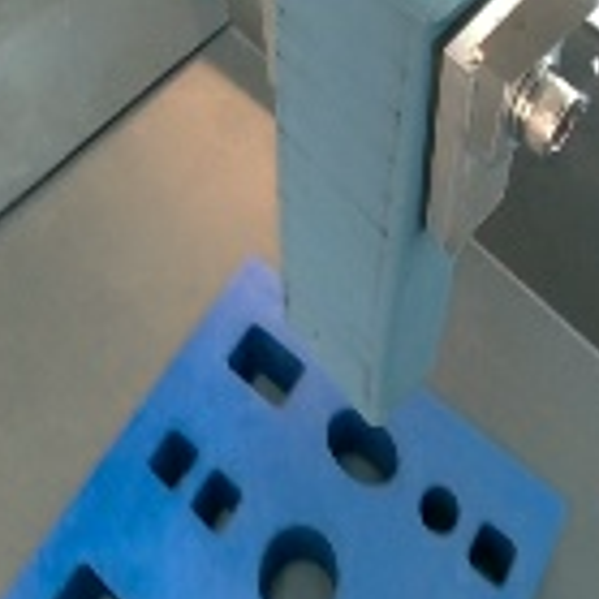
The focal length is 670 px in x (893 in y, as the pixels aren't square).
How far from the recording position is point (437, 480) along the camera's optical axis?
0.381 metres

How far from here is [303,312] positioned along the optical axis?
18.0 centimetres

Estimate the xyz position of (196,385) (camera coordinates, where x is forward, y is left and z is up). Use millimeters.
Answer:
(412, 62, -39)

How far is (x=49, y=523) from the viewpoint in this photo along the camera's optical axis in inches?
16.98

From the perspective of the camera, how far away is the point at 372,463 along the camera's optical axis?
1.417 ft

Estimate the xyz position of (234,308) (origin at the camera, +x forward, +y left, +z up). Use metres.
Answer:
(0.435, 0.041, -0.004)

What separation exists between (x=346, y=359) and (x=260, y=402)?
9.32 inches

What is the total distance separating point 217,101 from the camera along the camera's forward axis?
583 millimetres

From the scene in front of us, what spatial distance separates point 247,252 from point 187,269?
0.150 feet

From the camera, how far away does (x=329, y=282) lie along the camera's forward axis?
6.42 inches

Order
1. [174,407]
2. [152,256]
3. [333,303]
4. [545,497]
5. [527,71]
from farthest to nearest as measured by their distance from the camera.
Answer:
[152,256] > [174,407] > [545,497] > [333,303] > [527,71]

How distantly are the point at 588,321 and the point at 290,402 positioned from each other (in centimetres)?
21.9

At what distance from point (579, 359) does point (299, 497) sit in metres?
0.221

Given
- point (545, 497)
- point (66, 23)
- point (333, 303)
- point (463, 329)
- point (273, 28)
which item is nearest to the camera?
point (273, 28)

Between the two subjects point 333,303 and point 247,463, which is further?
point 247,463

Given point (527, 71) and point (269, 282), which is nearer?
point (527, 71)

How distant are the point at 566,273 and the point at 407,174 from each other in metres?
0.375

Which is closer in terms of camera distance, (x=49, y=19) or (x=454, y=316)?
(x=454, y=316)

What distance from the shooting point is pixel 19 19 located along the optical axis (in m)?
0.537

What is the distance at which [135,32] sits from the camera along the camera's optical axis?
1.907 ft

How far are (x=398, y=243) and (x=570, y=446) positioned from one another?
35.0 centimetres

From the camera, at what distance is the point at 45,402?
1.533 feet

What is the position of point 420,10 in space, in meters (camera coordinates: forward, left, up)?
(0.104, -0.019, 0.034)
